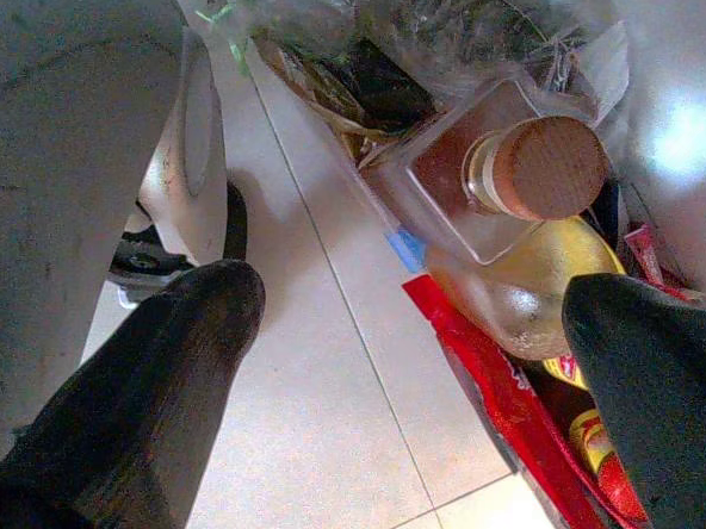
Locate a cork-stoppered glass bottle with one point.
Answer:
[502, 178]

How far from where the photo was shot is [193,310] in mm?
75

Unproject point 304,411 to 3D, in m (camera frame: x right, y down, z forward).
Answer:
(-0.062, 0.189, 0.626)

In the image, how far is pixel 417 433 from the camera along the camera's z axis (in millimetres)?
638

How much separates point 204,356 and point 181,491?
0.019 m

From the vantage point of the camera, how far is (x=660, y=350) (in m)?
0.071

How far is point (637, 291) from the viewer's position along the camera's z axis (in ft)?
0.275

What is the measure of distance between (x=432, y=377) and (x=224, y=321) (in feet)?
1.891

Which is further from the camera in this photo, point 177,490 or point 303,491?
point 303,491

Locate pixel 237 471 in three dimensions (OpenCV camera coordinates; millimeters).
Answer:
(-150, 269, 634)

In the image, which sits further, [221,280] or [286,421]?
[286,421]

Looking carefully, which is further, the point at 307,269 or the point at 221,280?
the point at 307,269

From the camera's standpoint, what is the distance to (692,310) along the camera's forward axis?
7.5 cm

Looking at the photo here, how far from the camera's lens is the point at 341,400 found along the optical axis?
24.67 inches

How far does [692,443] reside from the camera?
0.065 metres

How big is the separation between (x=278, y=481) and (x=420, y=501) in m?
0.192

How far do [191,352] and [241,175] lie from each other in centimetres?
52.1

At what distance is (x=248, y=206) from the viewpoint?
0.576 m
